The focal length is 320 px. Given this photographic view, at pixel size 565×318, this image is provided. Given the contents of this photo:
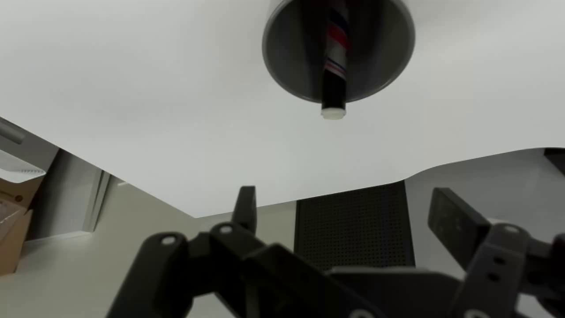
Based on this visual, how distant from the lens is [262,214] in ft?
3.521

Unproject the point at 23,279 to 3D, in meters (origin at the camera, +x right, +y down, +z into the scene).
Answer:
(-1.235, 0.566, 1.538)

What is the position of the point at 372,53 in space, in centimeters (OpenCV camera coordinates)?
(5.6, -6.9, 20.7)

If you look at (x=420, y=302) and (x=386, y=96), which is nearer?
(x=420, y=302)

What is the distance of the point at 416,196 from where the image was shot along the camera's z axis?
837 mm

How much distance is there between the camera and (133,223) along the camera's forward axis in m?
1.395

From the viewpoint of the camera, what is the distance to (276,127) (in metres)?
0.457

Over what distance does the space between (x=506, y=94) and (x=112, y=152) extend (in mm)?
577

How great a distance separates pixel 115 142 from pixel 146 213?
96.1cm

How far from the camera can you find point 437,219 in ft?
0.501

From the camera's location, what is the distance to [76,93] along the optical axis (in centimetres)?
42.2

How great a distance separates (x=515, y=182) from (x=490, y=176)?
0.051m

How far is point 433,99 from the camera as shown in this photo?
0.390 meters

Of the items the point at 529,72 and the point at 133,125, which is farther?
the point at 133,125

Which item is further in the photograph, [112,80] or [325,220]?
[325,220]

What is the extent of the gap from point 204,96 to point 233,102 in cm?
3.7

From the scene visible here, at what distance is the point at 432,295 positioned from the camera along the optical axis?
8.7cm

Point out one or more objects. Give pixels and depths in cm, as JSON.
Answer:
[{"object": "pen", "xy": [334, 86], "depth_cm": 20.6}, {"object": "mug", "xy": [380, 52], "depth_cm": 20.1}]
